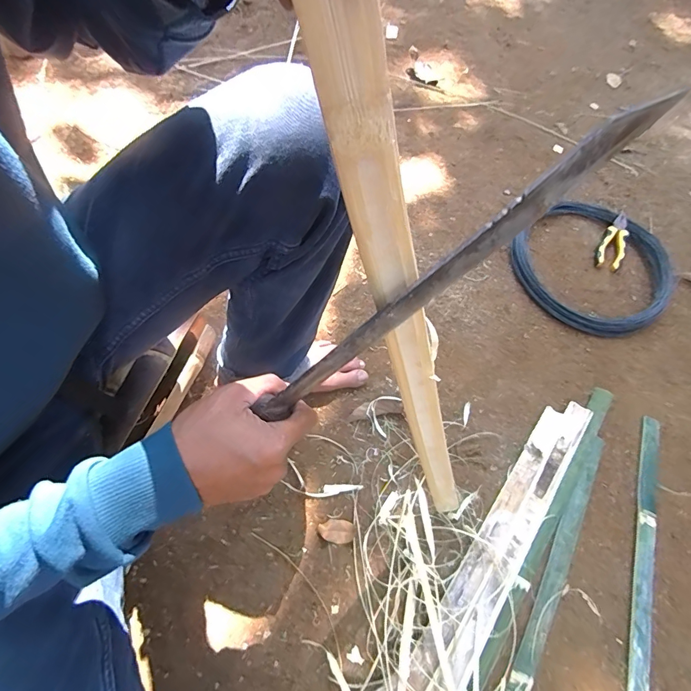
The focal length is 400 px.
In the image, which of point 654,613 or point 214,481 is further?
point 654,613

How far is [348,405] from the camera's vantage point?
0.651 meters

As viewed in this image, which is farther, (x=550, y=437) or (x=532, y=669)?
(x=550, y=437)

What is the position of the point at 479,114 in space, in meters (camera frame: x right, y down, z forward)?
(0.344, -0.591, 1.019)

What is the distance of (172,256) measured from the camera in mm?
339

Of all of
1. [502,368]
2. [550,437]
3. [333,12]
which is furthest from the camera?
[502,368]

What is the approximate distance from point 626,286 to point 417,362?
693 mm

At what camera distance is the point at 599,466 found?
626mm

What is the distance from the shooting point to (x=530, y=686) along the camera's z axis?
0.491m

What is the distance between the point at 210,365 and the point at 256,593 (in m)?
0.343

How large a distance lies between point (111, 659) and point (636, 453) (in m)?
0.754

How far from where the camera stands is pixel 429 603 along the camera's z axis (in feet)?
1.670

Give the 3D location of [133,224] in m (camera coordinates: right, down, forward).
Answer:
(-0.175, -0.100, 0.329)

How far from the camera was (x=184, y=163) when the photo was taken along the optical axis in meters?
0.307

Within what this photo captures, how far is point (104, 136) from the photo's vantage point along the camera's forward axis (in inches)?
37.30

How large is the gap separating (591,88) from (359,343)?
1.299 m

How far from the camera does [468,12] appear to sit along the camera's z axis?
4.250 feet

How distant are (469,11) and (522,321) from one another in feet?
3.891

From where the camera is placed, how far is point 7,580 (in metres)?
0.235

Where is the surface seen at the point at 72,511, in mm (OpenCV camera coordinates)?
(-165, 100, 240)

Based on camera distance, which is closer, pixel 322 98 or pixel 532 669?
pixel 322 98

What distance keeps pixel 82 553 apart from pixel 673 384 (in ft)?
2.913

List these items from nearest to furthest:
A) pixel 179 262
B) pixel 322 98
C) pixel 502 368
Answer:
pixel 322 98 → pixel 179 262 → pixel 502 368
